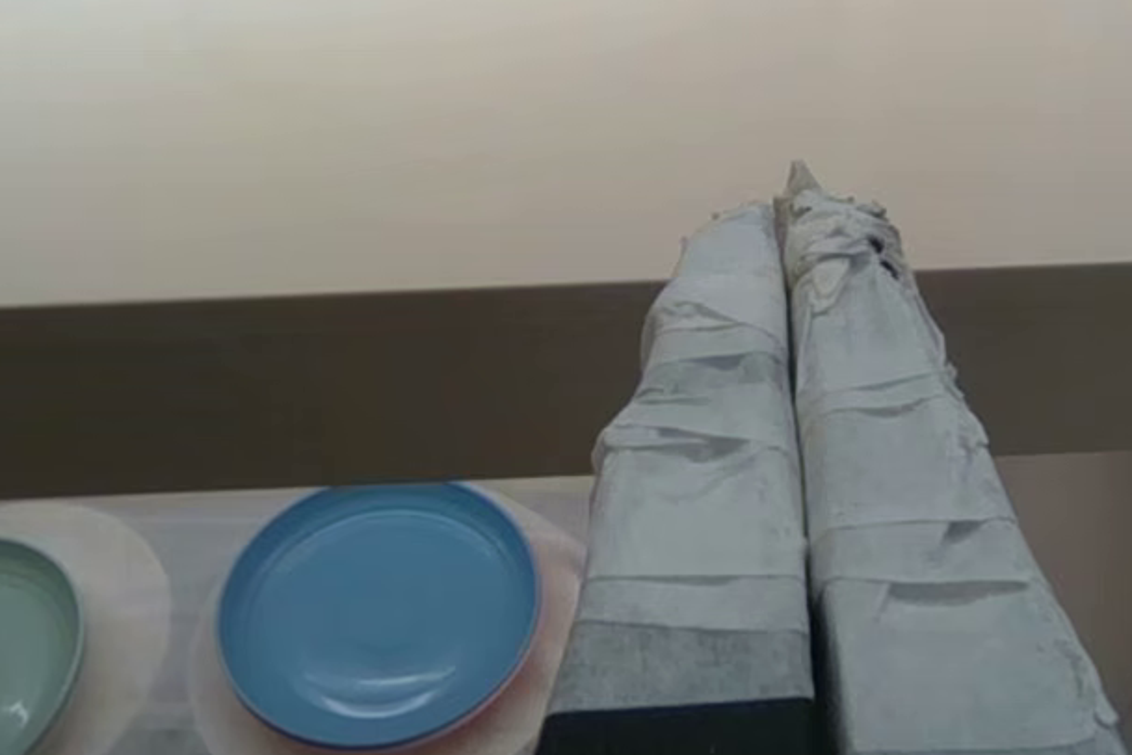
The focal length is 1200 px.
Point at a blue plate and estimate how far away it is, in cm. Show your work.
Position in the image: (376, 614)
Opposite edges: (218, 617), (536, 617)
Apparent span = 536 − 218 = 318 px
Real span ≈ 19.1 cm
Distance = focal length × real span ÷ apparent span = 1200 × 19.1 ÷ 318 = 72.1 cm
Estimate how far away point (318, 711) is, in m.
0.687
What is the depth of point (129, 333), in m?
0.355
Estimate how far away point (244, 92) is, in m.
0.436
